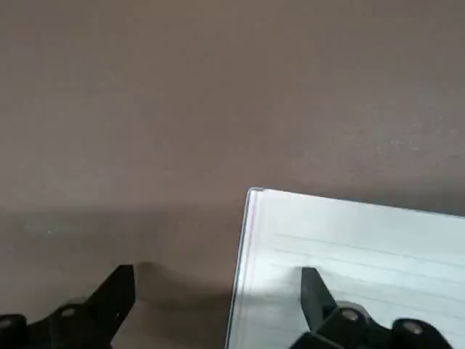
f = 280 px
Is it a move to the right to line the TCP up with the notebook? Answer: yes
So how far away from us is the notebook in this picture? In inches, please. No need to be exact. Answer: 6 inches
